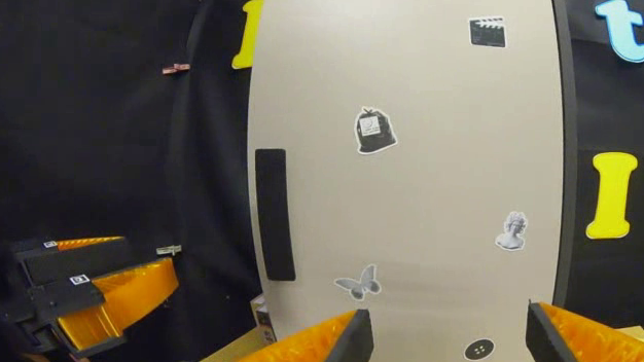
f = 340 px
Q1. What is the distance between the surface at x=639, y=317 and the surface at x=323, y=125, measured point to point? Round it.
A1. ~141 cm

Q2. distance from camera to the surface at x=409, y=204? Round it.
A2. ~36 cm

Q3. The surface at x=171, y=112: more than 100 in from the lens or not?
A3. no

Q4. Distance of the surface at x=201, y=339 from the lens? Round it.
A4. ~109 cm

